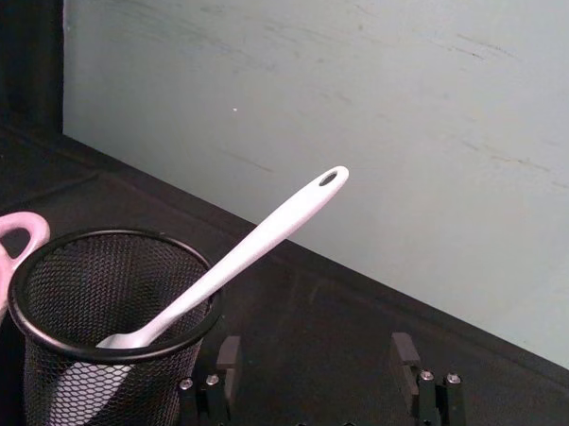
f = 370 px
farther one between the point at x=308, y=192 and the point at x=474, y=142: point at x=474, y=142
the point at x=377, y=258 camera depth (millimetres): 753
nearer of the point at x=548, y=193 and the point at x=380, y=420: point at x=380, y=420
